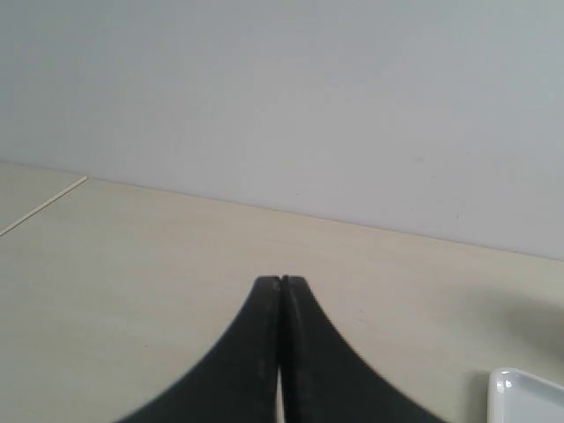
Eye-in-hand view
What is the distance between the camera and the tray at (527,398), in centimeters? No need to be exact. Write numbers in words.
Forty centimetres
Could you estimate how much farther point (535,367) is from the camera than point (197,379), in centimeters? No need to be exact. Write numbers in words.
Thirty-eight centimetres
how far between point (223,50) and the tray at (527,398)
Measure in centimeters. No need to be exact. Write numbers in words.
Fifty-five centimetres
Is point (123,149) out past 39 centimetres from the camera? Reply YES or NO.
YES
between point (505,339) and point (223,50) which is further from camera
Point (223,50)
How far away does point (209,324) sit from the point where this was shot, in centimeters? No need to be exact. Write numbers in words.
Forty-five centimetres
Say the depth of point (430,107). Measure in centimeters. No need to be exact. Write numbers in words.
Sixty-three centimetres
